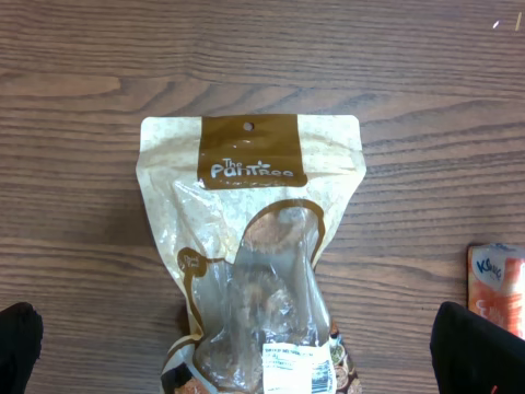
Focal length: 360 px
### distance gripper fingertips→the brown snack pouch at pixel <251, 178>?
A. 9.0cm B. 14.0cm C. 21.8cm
B. 14.0cm

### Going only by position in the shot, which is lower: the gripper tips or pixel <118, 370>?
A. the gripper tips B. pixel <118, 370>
B. pixel <118, 370>

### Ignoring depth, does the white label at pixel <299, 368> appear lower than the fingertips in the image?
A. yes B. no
A. yes

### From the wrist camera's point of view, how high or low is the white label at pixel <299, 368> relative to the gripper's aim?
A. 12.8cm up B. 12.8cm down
B. 12.8cm down

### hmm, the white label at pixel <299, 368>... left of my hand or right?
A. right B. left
A. right

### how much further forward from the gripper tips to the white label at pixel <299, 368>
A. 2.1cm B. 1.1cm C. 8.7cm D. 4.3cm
C. 8.7cm

